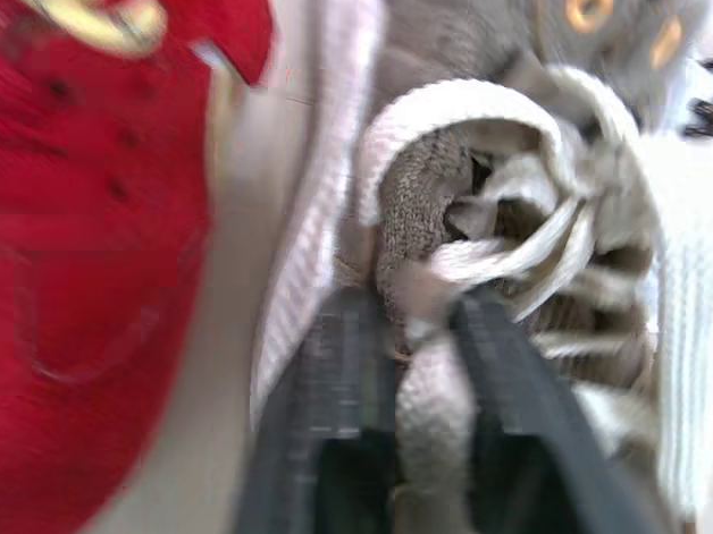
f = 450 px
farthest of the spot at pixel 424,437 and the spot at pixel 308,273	The spot at pixel 308,273
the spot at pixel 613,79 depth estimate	4.0 inches
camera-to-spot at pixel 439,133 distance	3.3 inches
